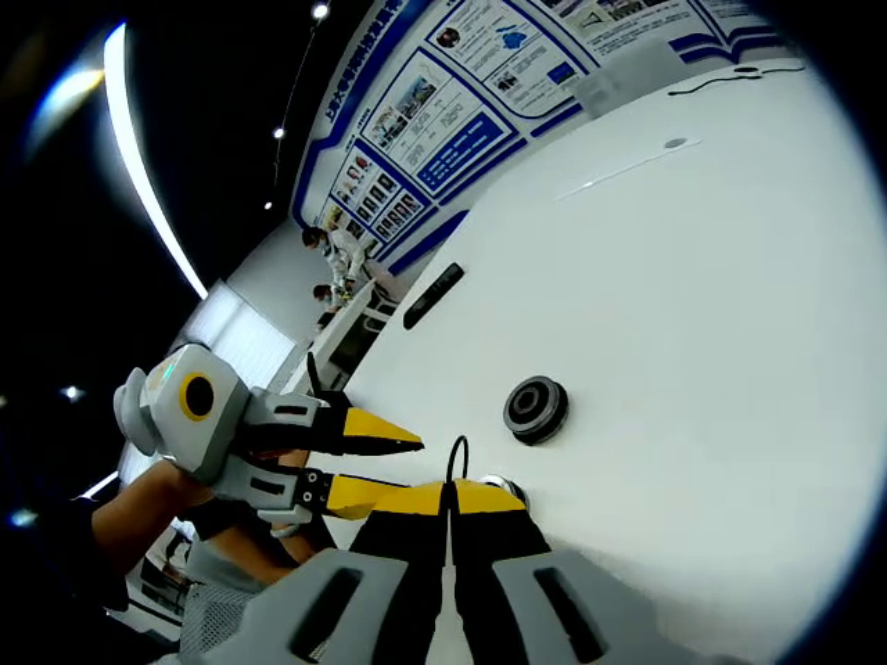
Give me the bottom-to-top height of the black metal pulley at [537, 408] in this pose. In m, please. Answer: 0.022 m
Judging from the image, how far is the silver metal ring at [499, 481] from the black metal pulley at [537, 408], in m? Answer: 0.050 m
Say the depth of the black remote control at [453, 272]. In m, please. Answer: 0.537 m
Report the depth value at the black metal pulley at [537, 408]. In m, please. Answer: 0.173 m
